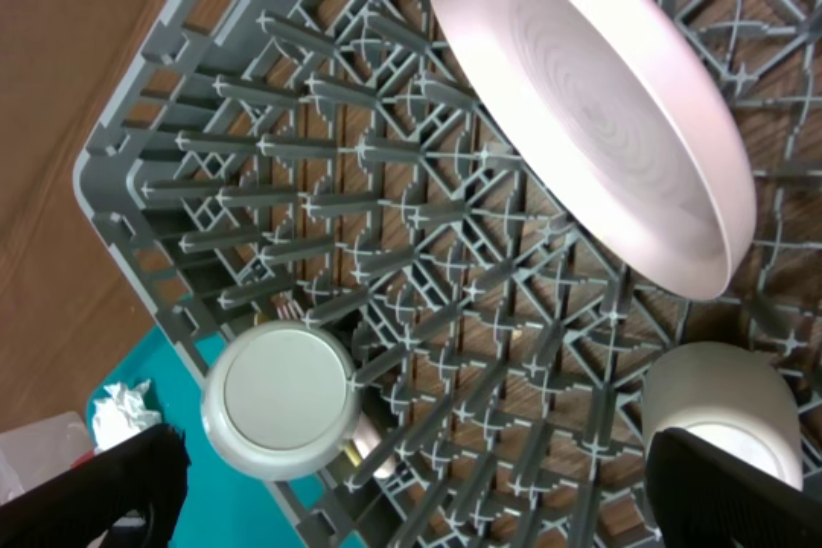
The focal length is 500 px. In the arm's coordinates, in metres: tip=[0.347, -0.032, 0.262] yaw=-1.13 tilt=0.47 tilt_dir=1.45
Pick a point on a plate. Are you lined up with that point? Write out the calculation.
Plate: pixel (588, 122)
Spot straight below the gripper: (573, 257)
Gap right in the picture ≈ 0.007 m
Gap up in the picture ≈ 0.085 m
Picture right, in the arm's axes = (cos(yaw), sin(yaw)) = (cos(-1.13), sin(-1.13)) = (0.427, -0.904)
Picture up, in the arm's axes = (-sin(yaw), cos(yaw)) = (0.904, 0.427)
Move = gap right · picture right + gap up · picture up = 0.007 · (0.427, -0.904) + 0.085 · (0.904, 0.427) = (0.080, 0.030) m
Target = tip + move = (0.347, -0.032) + (0.080, 0.030) = (0.427, -0.002) m
Distance to move = √(0.080² + 0.030²) = 0.085 m
Lined up (within 0.02 m)? 0.085 ≥ 0.02, so no
